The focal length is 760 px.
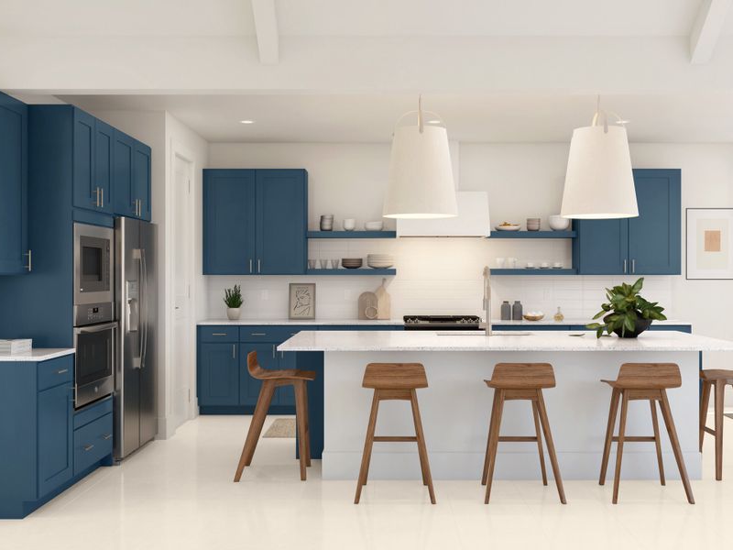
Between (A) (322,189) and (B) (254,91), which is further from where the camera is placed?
(A) (322,189)

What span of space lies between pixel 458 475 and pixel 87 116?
3.49 meters

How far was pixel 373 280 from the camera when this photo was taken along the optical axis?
8.27 m

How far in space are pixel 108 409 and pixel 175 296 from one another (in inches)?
71.5

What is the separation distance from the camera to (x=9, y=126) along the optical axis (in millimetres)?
4693

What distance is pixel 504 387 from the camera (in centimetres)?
468

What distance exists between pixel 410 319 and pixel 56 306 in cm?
373

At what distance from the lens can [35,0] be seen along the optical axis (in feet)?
15.5

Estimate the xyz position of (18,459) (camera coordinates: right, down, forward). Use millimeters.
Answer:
(-2006, 1066, 4415)

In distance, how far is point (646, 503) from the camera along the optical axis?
4587mm

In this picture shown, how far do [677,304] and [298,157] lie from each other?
4445 mm

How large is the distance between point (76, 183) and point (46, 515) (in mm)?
2058

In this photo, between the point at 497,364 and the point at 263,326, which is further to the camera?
the point at 263,326

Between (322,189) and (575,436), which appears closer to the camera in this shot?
(575,436)

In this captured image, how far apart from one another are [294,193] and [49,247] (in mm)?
3338

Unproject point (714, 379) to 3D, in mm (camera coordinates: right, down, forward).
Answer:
(2428, 726, 5218)

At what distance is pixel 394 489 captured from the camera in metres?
4.91

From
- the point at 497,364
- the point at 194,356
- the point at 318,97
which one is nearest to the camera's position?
the point at 497,364

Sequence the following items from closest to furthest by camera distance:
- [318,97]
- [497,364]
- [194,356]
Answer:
[497,364] < [318,97] < [194,356]

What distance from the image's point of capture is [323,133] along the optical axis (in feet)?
25.2

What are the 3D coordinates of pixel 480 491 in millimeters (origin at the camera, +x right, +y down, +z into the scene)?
(737, 1400, 4866)

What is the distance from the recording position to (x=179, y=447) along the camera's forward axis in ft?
20.5

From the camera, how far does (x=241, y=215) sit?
796 centimetres
